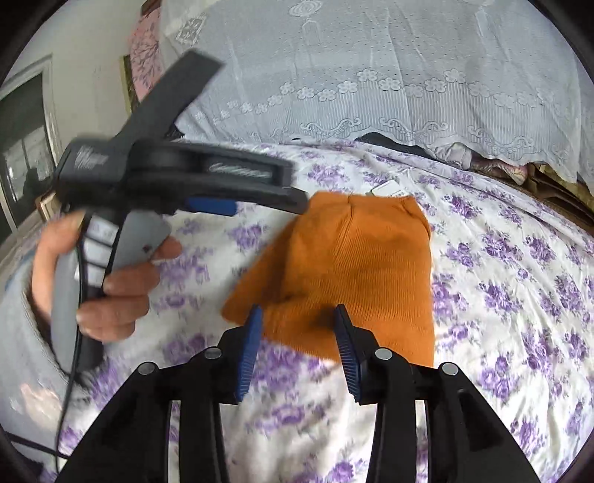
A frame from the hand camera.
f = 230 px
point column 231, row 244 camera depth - 27.1 cm
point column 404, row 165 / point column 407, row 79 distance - 23.6 cm
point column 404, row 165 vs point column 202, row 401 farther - point column 404, row 165
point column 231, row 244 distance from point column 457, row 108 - 53.0 cm
